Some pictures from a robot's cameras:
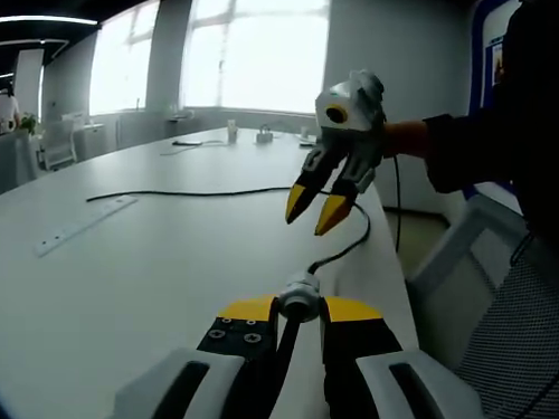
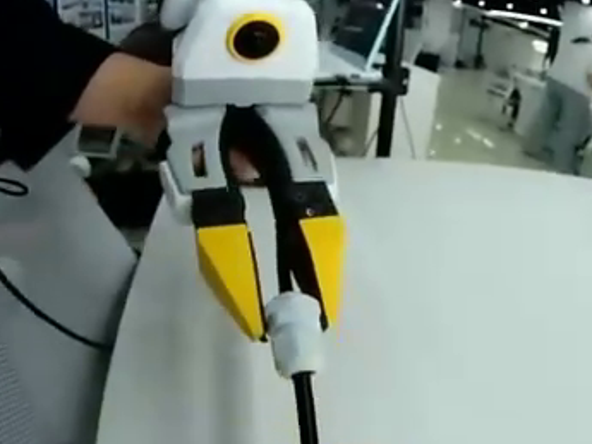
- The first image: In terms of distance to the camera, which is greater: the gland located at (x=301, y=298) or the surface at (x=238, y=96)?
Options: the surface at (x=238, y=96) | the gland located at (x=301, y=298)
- the surface at (x=238, y=96)
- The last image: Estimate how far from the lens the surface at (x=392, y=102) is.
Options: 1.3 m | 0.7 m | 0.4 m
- 0.7 m
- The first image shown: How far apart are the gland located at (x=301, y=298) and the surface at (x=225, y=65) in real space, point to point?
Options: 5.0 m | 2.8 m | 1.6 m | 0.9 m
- 2.8 m
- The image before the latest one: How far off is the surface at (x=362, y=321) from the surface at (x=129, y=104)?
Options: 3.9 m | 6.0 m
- 3.9 m
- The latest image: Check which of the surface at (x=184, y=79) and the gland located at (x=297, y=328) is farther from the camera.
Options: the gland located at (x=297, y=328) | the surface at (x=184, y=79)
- the surface at (x=184, y=79)
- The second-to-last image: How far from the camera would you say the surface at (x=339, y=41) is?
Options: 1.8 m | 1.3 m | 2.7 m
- 1.8 m
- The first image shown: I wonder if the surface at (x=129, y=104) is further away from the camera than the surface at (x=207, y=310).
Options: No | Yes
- Yes
